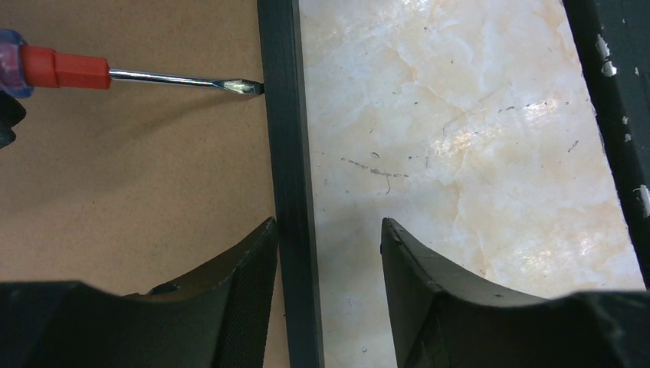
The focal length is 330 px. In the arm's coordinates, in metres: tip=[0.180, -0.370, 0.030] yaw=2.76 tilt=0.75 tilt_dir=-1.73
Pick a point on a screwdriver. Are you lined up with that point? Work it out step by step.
Screwdriver: pixel (34, 67)
Spot straight below the gripper: (336, 218)
Gap right in the picture ~ -0.086 m
Gap up in the picture ~ 0.061 m
Picture right, in the arm's axes = (cos(yaw), sin(yaw)) = (cos(2.76), sin(2.76)) = (-0.928, 0.372)
Picture up, in the arm's axes = (-sin(yaw), cos(yaw)) = (-0.372, -0.928)
Move = gap right * picture right + gap up * picture up = -0.086 * (-0.928, 0.372) + 0.061 * (-0.372, -0.928) = (0.057, -0.089) m
New position = tip + move = (0.180, -0.370) + (0.057, -0.089) = (0.237, -0.459) m
Length of the move = sqrt(0.057**2 + (-0.089)**2) = 0.106 m
Lined up (within 0.02 m)? 0.106 >= 0.02, so no
